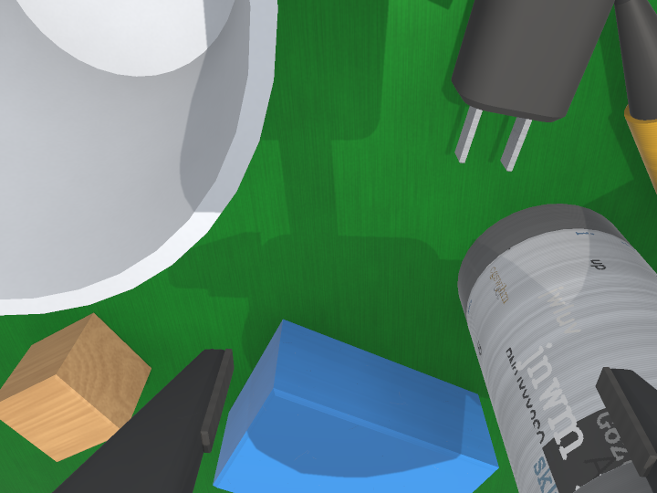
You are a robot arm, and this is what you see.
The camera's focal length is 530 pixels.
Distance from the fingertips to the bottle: 43 mm.
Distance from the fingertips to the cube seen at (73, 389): 118 mm.
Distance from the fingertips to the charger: 70 mm.
